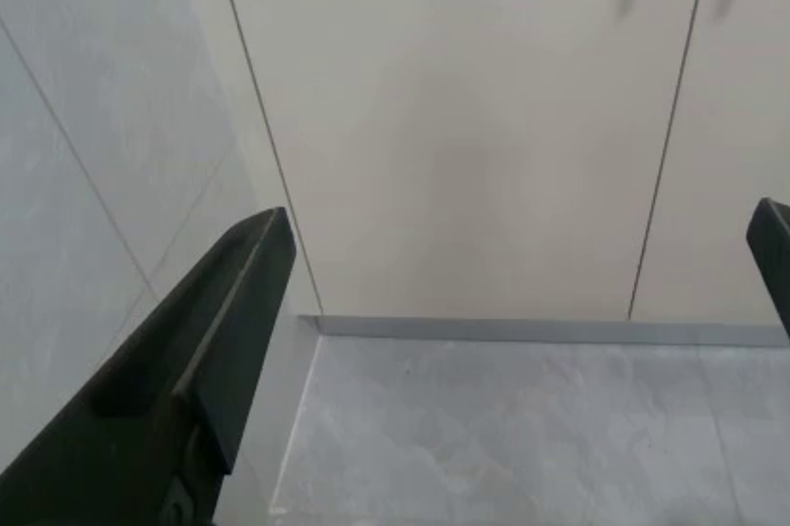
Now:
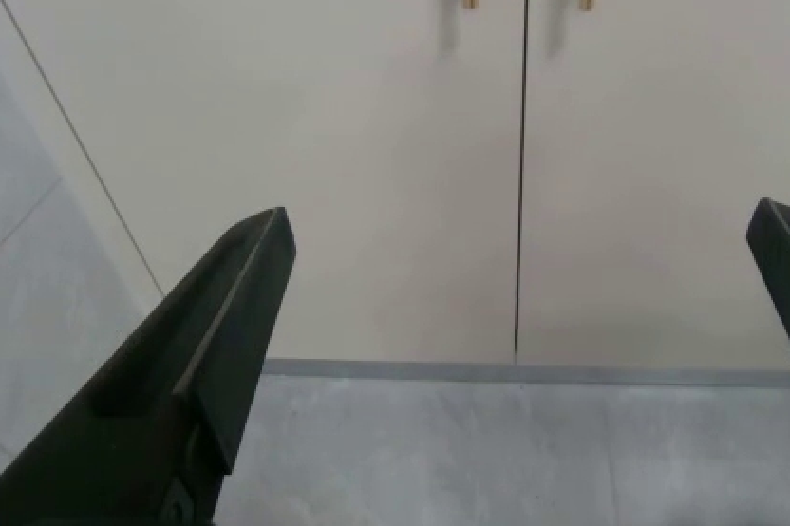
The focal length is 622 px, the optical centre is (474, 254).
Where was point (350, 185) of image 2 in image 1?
[508, 141]
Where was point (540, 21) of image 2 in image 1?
out of view
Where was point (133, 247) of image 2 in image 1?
[289, 204]
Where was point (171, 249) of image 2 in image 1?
[325, 206]
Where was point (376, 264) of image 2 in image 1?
[518, 220]
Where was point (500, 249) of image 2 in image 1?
[637, 205]
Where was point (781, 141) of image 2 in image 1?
out of view
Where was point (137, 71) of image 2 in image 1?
[332, 31]
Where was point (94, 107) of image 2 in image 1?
[282, 66]
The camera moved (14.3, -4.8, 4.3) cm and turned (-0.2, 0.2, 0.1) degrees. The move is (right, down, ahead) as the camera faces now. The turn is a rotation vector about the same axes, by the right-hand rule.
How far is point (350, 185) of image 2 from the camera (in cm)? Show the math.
Same point in image 1: (508, 141)
Lens distortion: small
With the camera's turn undone = (508, 141) rotated by (0.2, -0.2, -0.1) degrees = (506, 139)
Disparity in x = 506 − 350 = 156 px
Pixels from centre = 506 − 474 = 32 px
Depth = (focal length × move right − pixels from centre × move ahead) ÷ disparity = (622 × 14.3 − 32 × 4.3) ÷ 156 = (8894.6 − 137.6) ÷ 156 = 8757 ÷ 156 = 56.1 cm
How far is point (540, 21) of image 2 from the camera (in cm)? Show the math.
Same point in image 1: out of view, so can't triangulate
Estimated depth ≈ 44.5 cm
